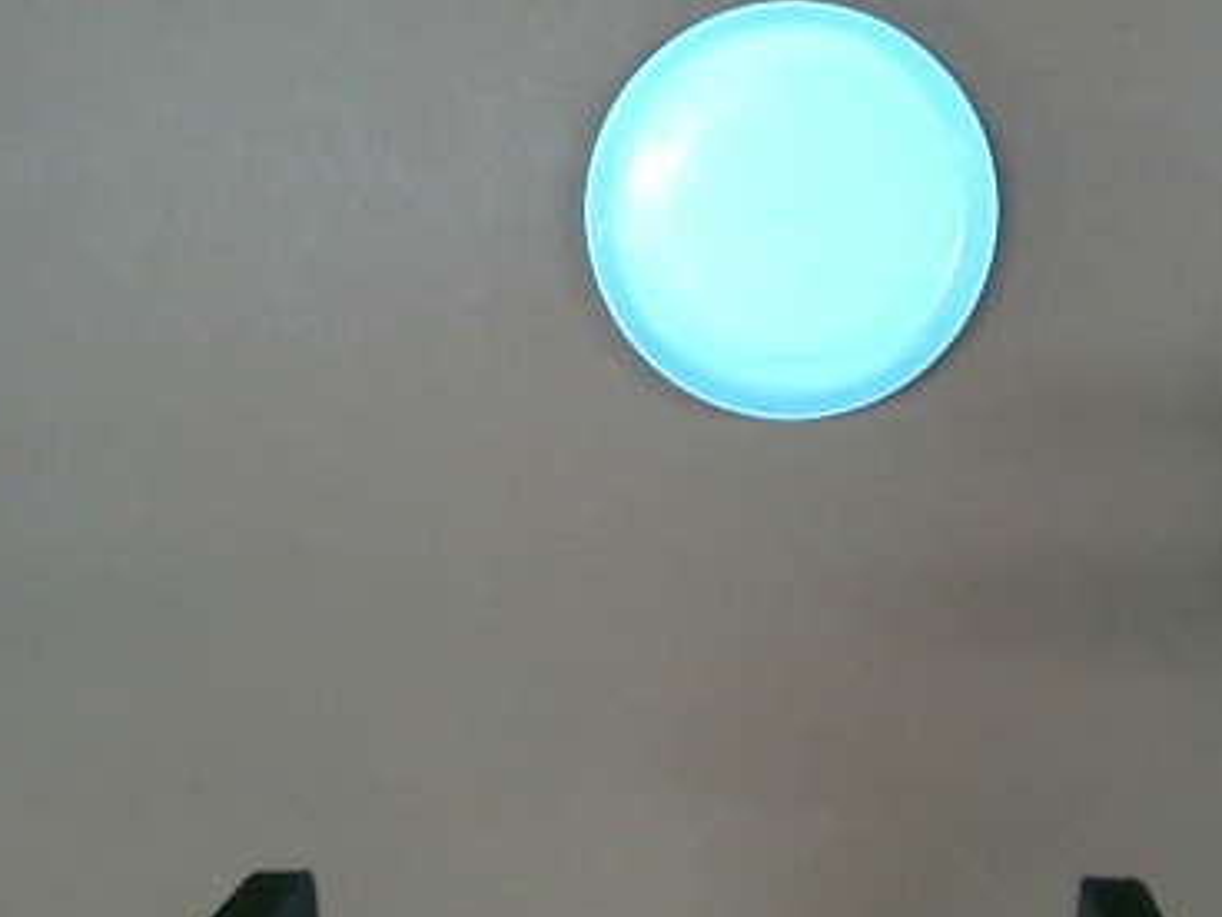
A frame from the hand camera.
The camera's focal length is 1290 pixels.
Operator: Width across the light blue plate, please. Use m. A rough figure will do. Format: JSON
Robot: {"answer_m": 0.19}
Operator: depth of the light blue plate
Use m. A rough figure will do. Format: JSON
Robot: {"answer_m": 0.59}
